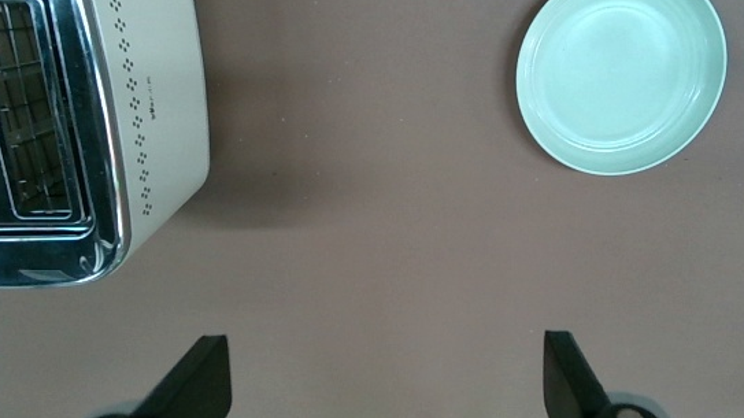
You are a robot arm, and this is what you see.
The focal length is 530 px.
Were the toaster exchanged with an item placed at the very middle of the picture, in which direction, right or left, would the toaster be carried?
right
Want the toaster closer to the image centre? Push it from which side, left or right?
left
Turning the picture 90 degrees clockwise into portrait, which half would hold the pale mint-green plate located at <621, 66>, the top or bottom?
bottom
